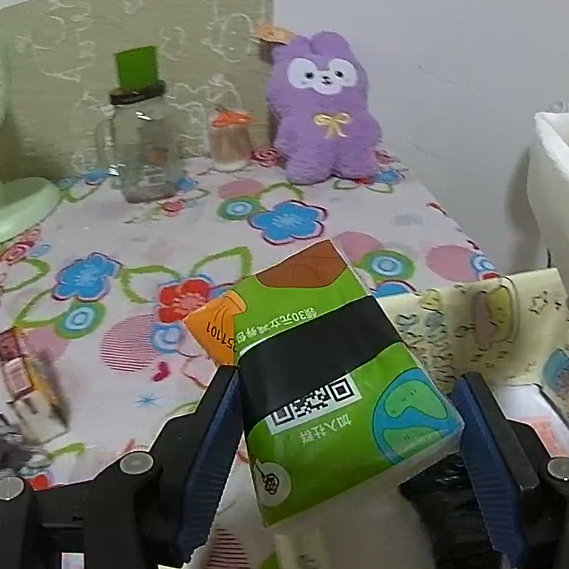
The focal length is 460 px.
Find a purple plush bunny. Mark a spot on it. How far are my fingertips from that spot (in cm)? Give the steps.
Where the fingertips would meet: at (345, 378), depth ~ 13.1 cm
Purple plush bunny: at (323, 111), depth ~ 53.5 cm
Forward = object depth - fingertip depth = 53.5 - 13.1 = 40.4 cm
Right of the fingertips ~ -2.8 cm
Down from the fingertips ~ -21.5 cm
Straight-line distance = sqrt(forward**2 + right**2 + down**2) = sqrt(40.4**2 + (-2.8)**2 + (-21.5)**2) = 45.9 cm
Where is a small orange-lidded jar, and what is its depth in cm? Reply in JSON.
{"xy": [231, 137], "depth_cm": 56.1}
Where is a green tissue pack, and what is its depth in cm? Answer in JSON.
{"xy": [333, 394], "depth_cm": 10.4}
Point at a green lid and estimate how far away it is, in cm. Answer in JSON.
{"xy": [137, 69], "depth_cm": 44.5}
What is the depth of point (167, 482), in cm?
7.0
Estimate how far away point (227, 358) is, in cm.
11.4
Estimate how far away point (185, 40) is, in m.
0.55
